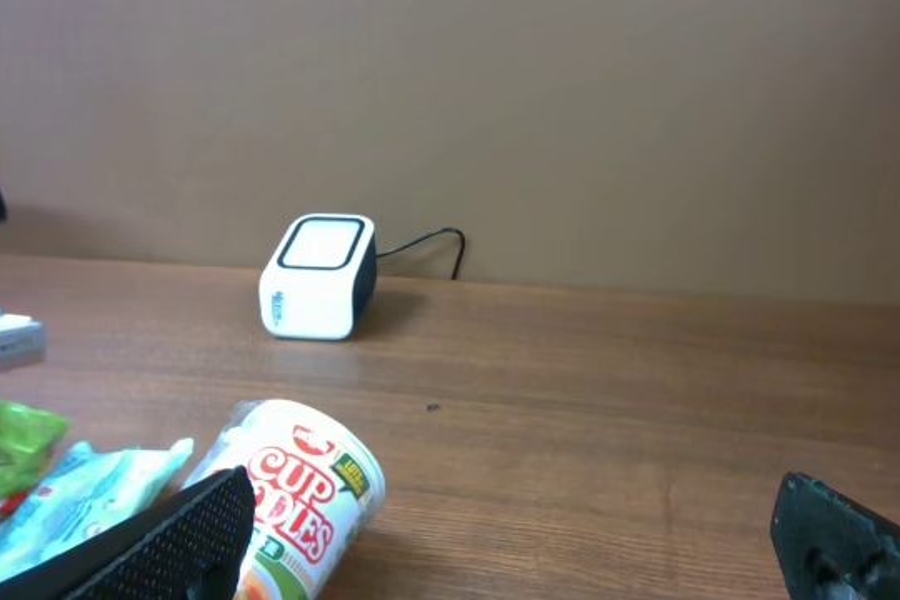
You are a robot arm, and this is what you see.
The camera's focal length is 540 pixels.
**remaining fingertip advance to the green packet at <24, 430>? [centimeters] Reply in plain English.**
The remaining forward travel before the fingers are even with the green packet at <24, 430> is 20.2 cm.

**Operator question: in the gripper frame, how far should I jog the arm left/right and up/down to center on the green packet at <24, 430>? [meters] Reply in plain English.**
Aligning the claw with the green packet at <24, 430> in the gripper frame takes 0.314 m to the left and 0.148 m down.

